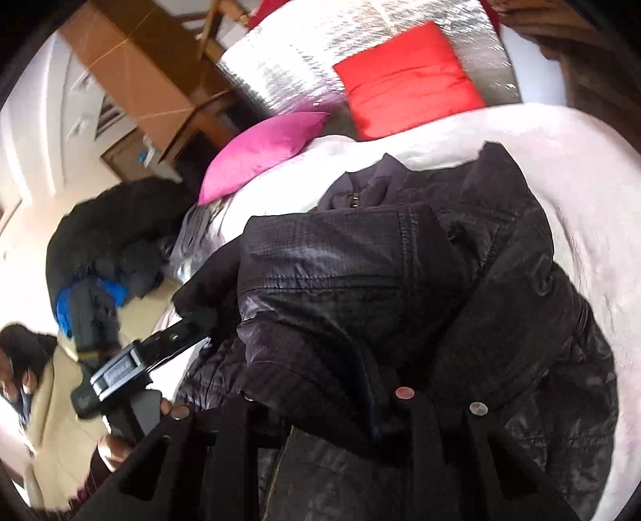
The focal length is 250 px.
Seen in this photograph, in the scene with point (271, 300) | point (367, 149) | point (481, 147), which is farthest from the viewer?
point (367, 149)

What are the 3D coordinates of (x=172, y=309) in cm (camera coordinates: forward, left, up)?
(71.3, 51.1, -9.4)

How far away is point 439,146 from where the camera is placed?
1.238ft

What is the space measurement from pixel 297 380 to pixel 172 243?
2.768ft

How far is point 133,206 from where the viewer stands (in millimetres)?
648

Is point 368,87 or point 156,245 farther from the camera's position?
point 156,245

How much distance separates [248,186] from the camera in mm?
656

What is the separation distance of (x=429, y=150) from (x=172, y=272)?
82.8 cm

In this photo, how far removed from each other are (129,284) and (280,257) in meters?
0.789

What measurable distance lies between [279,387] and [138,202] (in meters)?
0.923

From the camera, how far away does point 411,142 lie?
44.5 cm

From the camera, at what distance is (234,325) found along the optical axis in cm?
38.4

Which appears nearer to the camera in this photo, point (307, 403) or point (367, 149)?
point (307, 403)

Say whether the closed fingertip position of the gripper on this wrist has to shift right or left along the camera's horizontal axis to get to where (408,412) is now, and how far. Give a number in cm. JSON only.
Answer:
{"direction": "right", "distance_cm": 2.5}

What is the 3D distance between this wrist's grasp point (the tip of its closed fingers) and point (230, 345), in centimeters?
27.7

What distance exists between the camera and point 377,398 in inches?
2.87

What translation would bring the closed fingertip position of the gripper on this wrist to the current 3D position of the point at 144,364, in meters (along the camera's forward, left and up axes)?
(0.000, 0.125, -0.020)

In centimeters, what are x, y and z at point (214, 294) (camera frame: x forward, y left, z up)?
(38.8, 18.5, -2.2)

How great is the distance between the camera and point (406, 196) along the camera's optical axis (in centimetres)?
31.3

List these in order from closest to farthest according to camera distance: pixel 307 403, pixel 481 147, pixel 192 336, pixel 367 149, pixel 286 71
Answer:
pixel 307 403 < pixel 192 336 < pixel 481 147 < pixel 367 149 < pixel 286 71

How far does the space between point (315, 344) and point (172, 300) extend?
1.098ft

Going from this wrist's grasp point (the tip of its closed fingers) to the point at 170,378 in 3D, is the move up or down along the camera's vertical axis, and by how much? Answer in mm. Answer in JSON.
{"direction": "down", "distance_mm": 170}

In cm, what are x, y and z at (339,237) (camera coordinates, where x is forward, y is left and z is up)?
(12.6, -0.8, 2.3)

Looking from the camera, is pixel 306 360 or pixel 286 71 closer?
pixel 306 360

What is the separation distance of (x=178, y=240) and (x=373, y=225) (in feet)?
2.603

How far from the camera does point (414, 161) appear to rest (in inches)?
14.81

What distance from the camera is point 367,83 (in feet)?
1.920
